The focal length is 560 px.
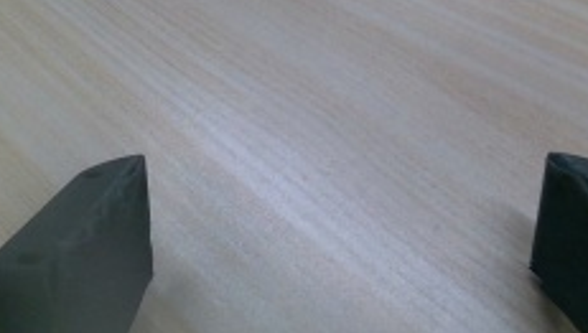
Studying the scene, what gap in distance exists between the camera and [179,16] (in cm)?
14.8

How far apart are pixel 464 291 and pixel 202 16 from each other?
0.313 feet

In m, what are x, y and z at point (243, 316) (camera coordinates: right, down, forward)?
(-0.010, 0.029, 0.107)

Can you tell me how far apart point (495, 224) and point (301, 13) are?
73 mm

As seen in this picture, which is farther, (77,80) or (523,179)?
(77,80)

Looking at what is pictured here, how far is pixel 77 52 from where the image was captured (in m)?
0.145

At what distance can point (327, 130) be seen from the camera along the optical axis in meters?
0.126

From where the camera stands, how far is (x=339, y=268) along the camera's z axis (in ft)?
0.361

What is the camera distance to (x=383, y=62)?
0.440 ft

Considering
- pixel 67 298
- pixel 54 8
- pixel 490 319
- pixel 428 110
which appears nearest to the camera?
pixel 67 298

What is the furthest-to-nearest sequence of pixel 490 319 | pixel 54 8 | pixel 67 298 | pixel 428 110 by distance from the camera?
pixel 54 8
pixel 428 110
pixel 490 319
pixel 67 298

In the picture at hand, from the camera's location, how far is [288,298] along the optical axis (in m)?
0.108

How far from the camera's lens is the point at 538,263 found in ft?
0.337

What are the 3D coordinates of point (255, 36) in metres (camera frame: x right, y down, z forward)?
(-0.010, -0.033, 0.142)

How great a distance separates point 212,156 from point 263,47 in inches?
1.32

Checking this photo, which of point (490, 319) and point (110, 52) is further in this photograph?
point (110, 52)

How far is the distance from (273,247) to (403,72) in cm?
5.3

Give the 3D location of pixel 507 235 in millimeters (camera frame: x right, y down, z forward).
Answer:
(42, 14, 110)

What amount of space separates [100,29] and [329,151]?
0.073m

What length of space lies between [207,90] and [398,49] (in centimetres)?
4.8

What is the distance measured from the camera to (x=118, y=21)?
0.149 meters

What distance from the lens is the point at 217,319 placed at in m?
0.107

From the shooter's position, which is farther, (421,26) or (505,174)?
(421,26)
